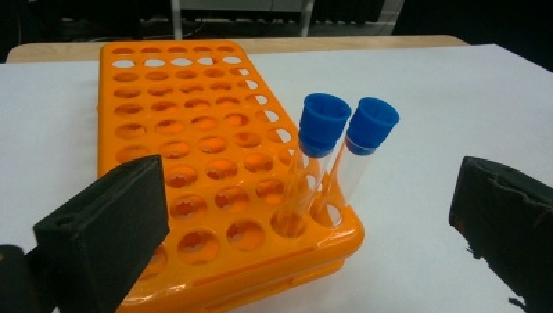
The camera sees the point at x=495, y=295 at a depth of 7.6 inches.
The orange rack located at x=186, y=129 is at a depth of 7.7 inches.
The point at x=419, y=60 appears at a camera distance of 18.8 inches.
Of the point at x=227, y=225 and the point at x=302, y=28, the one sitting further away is the point at x=302, y=28.
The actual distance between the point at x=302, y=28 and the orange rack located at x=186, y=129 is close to 70.6 inches.
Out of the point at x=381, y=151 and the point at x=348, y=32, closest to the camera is the point at x=381, y=151.
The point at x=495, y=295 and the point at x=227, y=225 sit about 7.1 inches from each other.
